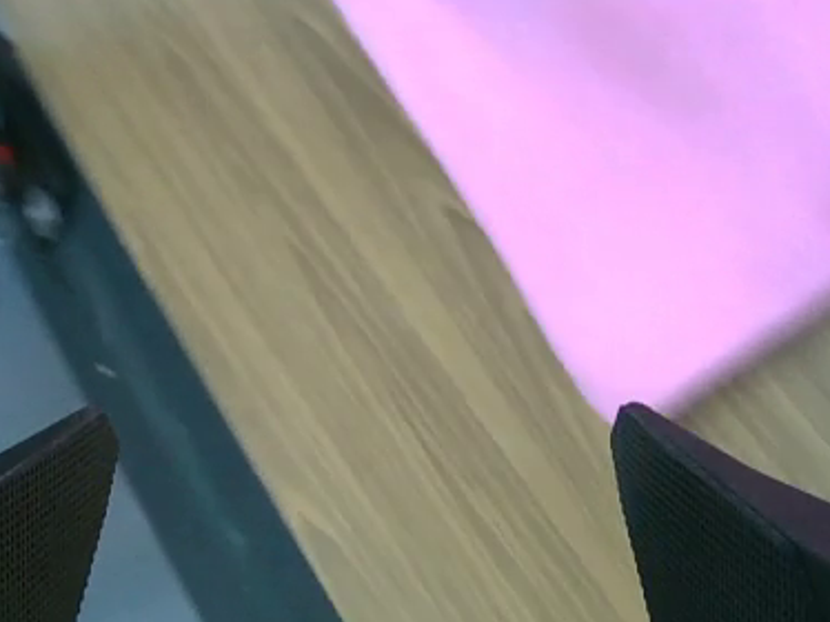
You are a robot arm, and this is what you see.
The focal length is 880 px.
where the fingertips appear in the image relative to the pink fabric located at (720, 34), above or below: Below.
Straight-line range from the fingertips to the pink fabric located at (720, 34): 5 inches.
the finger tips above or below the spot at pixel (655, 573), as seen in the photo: Above.
